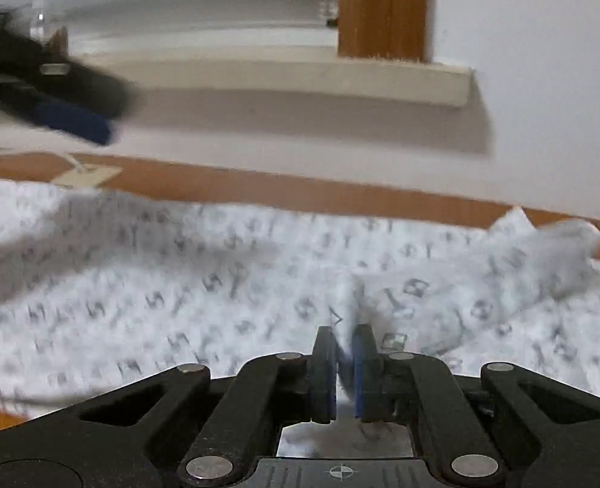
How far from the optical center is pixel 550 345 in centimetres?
19.3

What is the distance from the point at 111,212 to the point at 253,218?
0.109 metres

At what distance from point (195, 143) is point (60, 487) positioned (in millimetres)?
413

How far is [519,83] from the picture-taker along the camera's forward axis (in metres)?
0.306

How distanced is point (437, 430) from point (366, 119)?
1.087 feet

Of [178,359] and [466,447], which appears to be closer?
[466,447]

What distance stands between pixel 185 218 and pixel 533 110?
11.13 inches

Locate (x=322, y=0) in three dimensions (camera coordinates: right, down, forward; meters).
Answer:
(0.018, -0.245, 0.405)

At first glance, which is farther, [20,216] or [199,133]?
[199,133]

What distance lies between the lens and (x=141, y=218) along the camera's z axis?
0.314 meters

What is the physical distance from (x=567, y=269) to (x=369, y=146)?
20.4cm

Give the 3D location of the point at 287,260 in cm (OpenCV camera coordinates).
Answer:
(-0.8, 1.0, 27.6)

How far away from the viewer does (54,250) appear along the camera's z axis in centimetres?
27.8

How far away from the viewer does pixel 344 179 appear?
39.6cm

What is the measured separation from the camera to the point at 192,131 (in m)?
0.429

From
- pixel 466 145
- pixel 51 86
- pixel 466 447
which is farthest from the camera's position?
pixel 466 145

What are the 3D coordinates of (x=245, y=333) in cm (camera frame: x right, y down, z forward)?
(-2.8, 4.5, 22.0)

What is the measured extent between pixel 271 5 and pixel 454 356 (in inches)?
16.14

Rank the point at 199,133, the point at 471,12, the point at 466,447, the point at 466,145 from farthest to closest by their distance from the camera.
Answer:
1. the point at 199,133
2. the point at 466,145
3. the point at 471,12
4. the point at 466,447

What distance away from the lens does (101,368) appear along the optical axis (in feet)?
0.644

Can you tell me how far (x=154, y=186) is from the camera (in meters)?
0.400

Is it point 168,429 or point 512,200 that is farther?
point 512,200

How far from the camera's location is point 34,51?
0.436 ft
